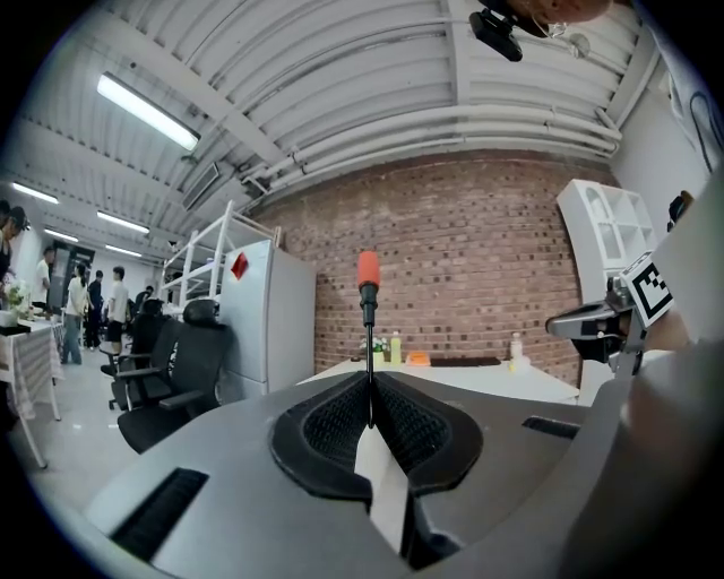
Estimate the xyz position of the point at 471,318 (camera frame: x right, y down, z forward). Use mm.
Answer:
(695, 201, 1046)

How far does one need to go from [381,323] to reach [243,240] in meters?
1.59

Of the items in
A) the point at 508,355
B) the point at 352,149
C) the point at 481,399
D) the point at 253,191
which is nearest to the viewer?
the point at 481,399

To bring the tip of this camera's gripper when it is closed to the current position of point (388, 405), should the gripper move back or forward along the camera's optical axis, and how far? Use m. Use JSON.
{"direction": "back", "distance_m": 0.023}

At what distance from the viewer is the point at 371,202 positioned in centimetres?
142.0

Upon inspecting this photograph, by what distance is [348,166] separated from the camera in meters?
1.52

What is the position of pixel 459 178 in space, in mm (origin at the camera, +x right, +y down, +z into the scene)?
(770, -931, 1189)

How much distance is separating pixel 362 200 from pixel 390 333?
3.845 ft

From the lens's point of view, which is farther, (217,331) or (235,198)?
(235,198)

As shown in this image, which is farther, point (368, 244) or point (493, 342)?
point (368, 244)

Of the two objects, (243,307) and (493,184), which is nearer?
(243,307)

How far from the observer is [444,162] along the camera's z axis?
1.25 metres

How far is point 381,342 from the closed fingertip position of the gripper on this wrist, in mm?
1077

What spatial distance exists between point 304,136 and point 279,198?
0.81m

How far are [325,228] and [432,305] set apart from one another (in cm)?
116.5

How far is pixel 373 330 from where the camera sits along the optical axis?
4.111 ft

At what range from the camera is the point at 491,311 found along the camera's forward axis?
1.01 meters

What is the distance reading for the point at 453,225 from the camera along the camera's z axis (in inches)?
45.95

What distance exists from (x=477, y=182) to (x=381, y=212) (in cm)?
85.5

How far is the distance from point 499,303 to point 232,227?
2.22 metres

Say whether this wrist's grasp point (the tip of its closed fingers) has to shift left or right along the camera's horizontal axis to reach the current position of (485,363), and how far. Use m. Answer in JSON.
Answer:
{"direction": "right", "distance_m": 0.708}

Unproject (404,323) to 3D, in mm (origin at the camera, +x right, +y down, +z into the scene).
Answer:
(259, 253, 1191)

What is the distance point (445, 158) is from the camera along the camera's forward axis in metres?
1.25

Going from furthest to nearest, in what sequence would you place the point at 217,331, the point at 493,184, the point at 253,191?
the point at 253,191
the point at 493,184
the point at 217,331

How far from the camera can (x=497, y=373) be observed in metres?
0.72

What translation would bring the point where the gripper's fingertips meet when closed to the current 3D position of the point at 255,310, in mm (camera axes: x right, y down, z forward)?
(-659, 72, 768)

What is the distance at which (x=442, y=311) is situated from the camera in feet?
3.66
